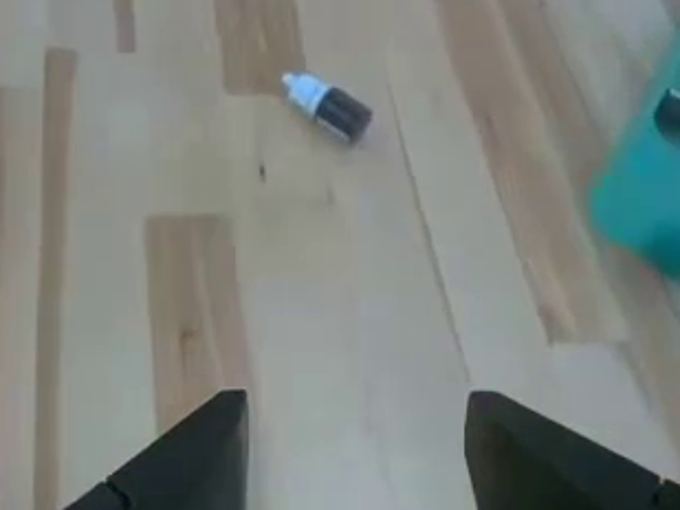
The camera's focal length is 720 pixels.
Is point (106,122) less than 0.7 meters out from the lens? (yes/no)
yes

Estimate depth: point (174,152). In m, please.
0.335 meters

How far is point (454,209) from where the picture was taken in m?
0.361 meters

